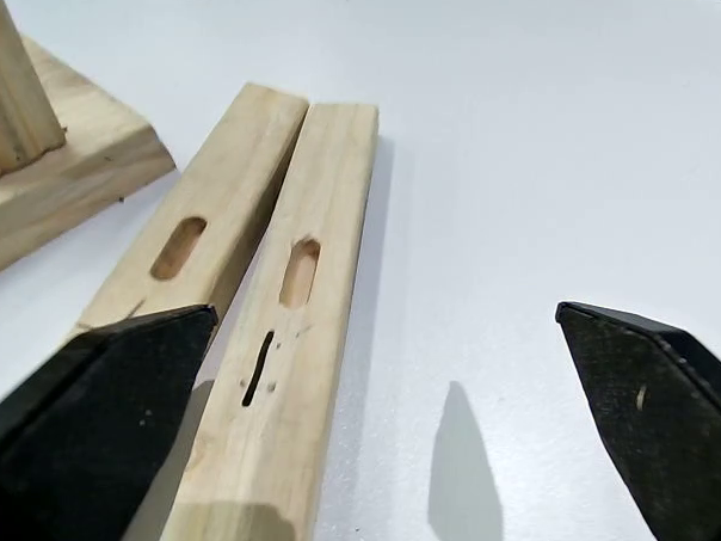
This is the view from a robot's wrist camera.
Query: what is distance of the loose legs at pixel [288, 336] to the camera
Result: About 11.5 cm
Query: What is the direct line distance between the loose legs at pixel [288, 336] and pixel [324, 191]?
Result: About 6.7 cm
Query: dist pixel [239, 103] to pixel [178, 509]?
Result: About 17.2 cm
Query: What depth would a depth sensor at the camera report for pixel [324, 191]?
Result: About 15.4 cm
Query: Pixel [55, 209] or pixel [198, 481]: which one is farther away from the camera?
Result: Pixel [55, 209]
